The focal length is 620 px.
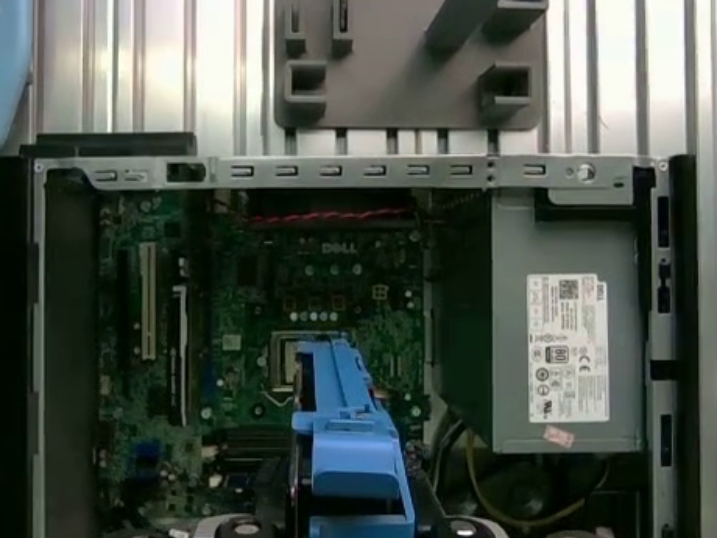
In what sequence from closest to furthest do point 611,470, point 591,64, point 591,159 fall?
point 591,159 → point 611,470 → point 591,64

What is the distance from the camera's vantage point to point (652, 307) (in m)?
0.330

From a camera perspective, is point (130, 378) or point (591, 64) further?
point (591, 64)

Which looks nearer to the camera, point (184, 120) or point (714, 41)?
point (184, 120)

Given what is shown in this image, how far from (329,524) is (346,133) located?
1.255 feet

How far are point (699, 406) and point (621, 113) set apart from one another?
26.1cm

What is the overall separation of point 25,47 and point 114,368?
9.50 inches

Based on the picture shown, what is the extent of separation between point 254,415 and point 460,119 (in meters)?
0.274

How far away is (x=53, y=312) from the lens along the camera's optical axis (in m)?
0.320

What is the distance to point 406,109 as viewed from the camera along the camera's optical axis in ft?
1.564

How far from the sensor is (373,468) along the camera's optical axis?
0.135 metres

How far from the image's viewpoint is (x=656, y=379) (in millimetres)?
331

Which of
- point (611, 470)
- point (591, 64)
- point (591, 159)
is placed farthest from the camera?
point (591, 64)

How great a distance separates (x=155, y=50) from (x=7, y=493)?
327 mm

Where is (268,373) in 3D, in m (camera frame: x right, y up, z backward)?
(-0.067, -0.077, -0.458)

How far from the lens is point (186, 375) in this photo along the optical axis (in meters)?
0.384

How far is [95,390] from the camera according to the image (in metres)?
0.442

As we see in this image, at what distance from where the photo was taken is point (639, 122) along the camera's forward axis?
503mm

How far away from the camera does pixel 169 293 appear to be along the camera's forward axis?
1.473ft

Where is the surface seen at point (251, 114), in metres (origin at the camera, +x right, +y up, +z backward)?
(-0.082, 0.119, -0.468)

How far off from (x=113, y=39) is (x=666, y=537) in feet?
1.588

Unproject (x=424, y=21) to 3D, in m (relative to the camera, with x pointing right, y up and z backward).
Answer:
(0.051, 0.191, -0.475)

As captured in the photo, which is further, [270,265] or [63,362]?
[270,265]
